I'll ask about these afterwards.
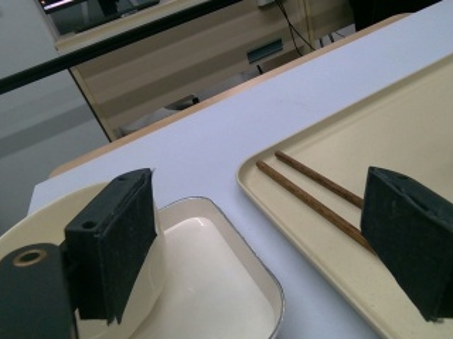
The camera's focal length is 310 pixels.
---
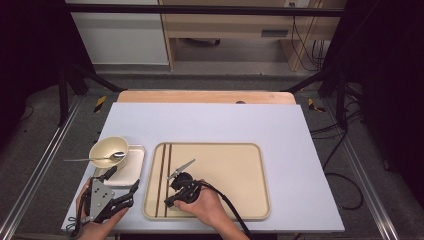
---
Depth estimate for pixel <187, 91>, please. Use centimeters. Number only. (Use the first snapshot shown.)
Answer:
154.1
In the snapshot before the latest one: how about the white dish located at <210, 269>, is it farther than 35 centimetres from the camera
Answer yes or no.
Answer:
No.
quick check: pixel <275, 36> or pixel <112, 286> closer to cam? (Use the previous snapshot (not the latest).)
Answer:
pixel <112, 286>
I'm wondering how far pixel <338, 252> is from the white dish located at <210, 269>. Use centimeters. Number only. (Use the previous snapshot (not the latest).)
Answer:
8.8
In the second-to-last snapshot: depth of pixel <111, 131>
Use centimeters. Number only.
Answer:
144.4
